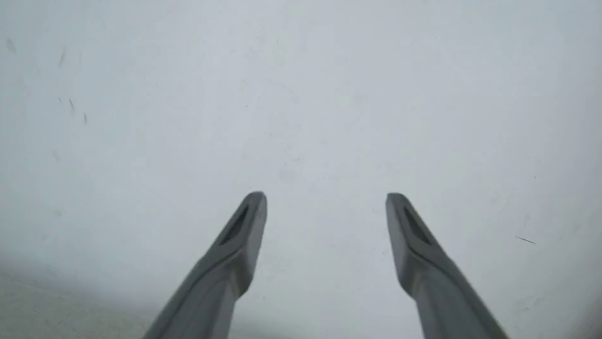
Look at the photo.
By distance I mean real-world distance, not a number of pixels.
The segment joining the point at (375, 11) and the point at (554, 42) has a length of 8.8 in.
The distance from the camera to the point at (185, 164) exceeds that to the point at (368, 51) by 2.4 in.
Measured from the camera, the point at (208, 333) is 2.5 in away.
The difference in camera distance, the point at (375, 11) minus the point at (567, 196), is -3.4 in.
